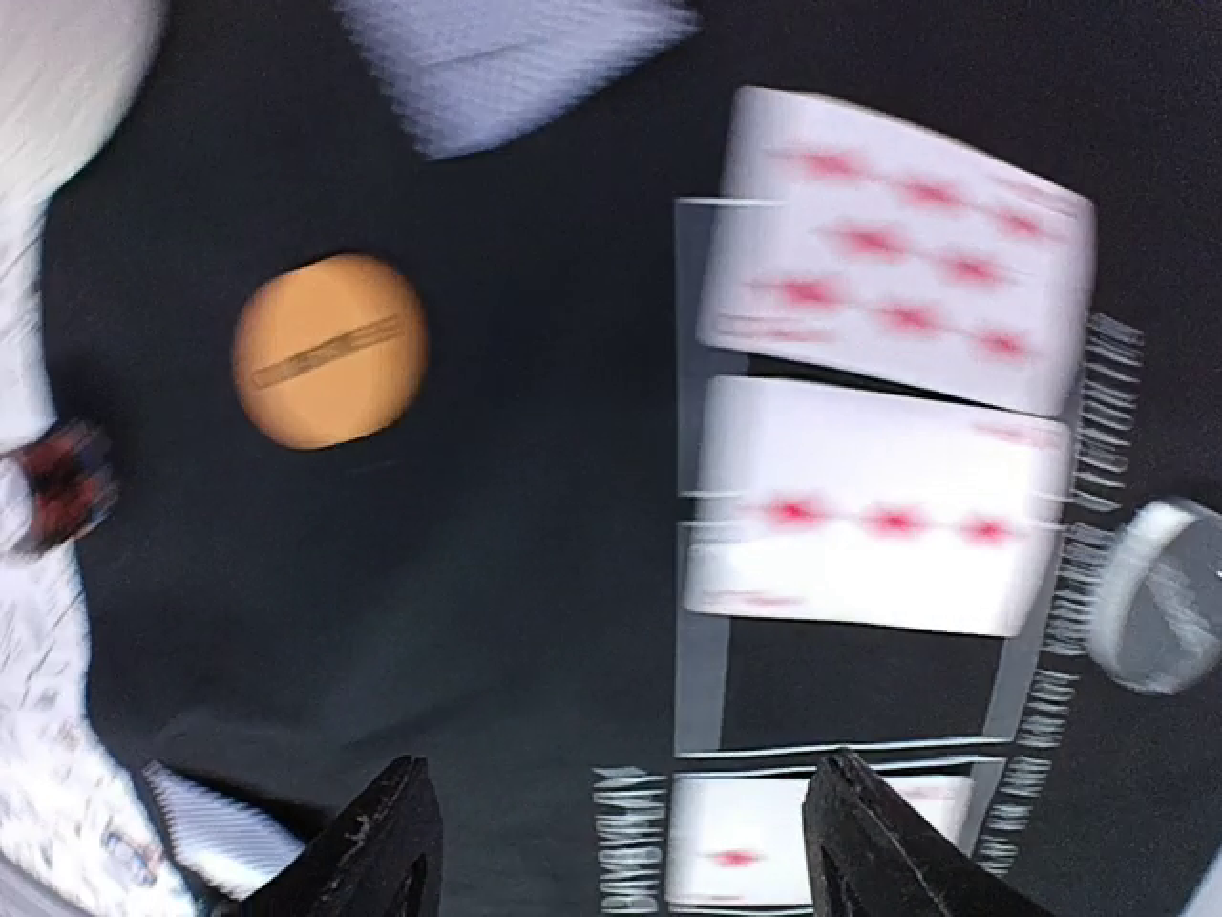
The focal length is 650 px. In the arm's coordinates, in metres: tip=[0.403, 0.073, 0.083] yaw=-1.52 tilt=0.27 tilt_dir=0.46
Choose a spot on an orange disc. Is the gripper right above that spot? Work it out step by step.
Orange disc: pixel (329, 342)
Where the gripper would land: (652, 604)
Error right in the picture ≈ -0.085 m
Error up in the picture ≈ 0.070 m
Picture right, in the arm's axes = (cos(yaw), sin(yaw)) = (cos(-1.52), sin(-1.52)) = (0.051, -0.999)
Picture up, in the arm's axes = (-sin(yaw), cos(yaw)) = (0.999, 0.051)
Move = error right × picture right + error up × picture up = -0.085 × (0.051, -0.999) + 0.070 × (0.999, 0.051) = (0.066, 0.088) m
New position = tip + move = (0.403, 0.073) + (0.066, 0.088) = (0.469, 0.161) m
Distance to move = √(0.066² + 0.088²) = 0.110 m
Lined up (within 0.02 m)? 0.110 ≥ 0.02, so no
